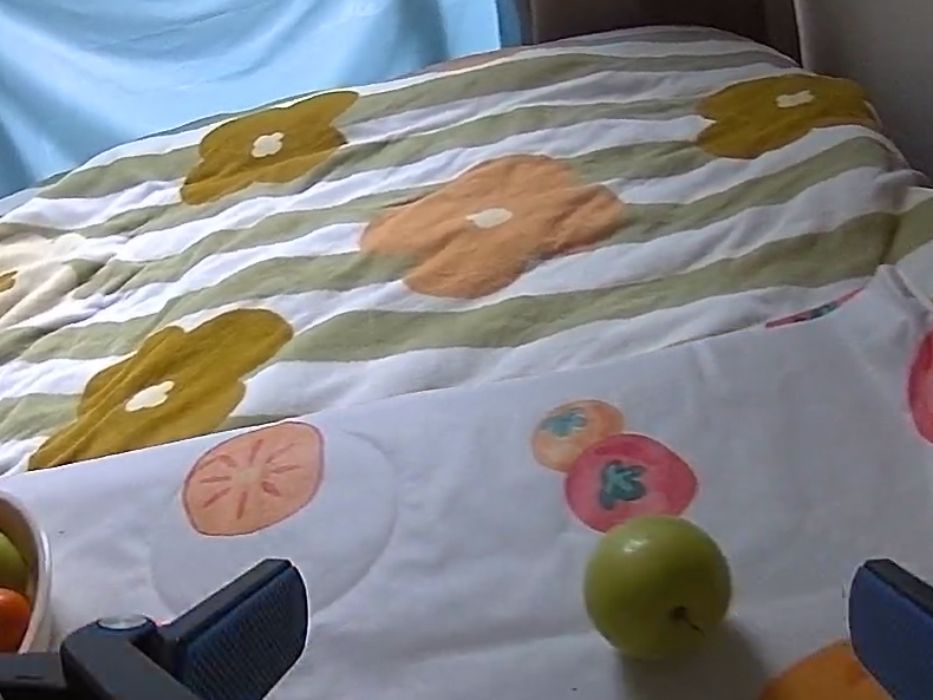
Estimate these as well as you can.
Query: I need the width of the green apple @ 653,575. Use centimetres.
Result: That'd be about 5.3 cm.
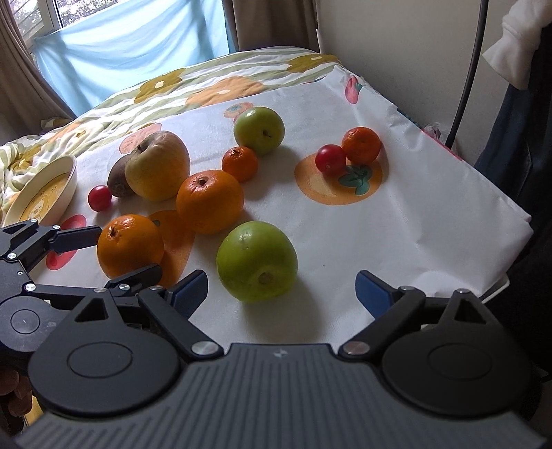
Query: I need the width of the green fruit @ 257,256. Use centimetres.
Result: That'd be about 5.0 cm.
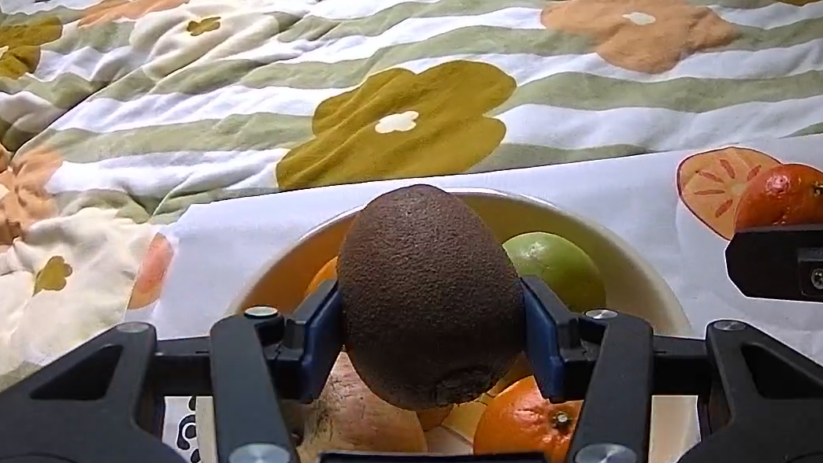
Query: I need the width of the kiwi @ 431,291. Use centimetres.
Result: That'd be about 4.2 cm.
